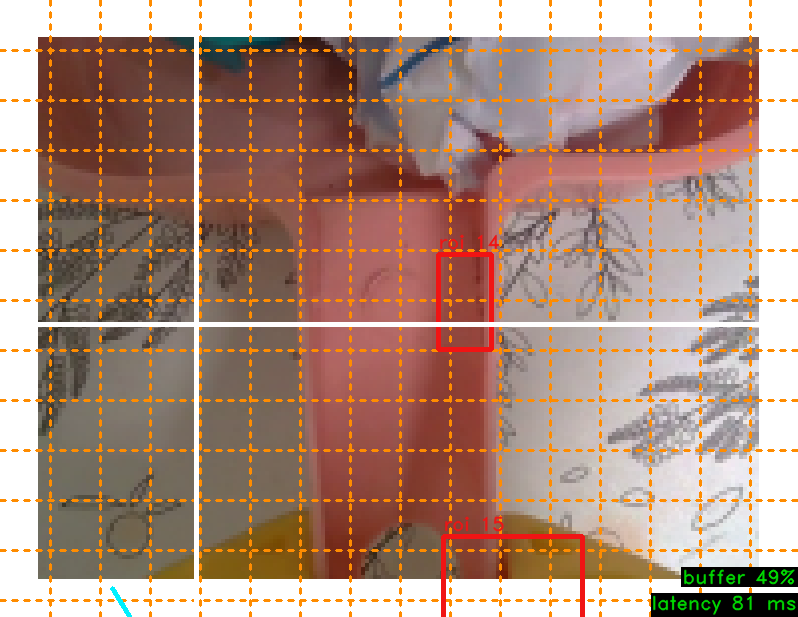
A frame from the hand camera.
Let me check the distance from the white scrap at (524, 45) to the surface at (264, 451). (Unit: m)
0.081 m.
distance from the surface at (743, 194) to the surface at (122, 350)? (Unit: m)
0.119 m.
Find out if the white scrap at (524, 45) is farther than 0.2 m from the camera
No.
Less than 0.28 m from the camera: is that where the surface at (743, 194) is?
Yes.
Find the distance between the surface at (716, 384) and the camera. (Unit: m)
0.113 m.
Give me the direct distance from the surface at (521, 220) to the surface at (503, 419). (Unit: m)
0.037 m.
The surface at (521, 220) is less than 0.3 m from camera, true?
Yes.
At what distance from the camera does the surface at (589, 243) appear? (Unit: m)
0.114 m.
